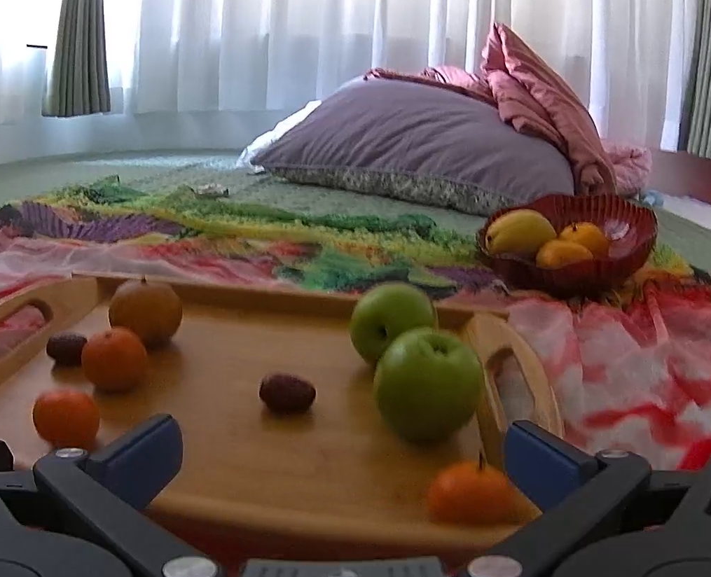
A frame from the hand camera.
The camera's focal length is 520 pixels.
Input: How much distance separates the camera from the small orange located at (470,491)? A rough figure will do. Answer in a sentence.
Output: The small orange located at (470,491) lies at roughly 20 cm from the camera.
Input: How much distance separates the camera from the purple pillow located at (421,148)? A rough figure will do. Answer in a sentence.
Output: The purple pillow located at (421,148) lies at roughly 96 cm from the camera.
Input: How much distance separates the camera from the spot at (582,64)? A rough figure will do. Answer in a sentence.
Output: The spot at (582,64) lies at roughly 151 cm from the camera.
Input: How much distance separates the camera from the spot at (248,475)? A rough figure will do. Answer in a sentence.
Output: The spot at (248,475) lies at roughly 23 cm from the camera.
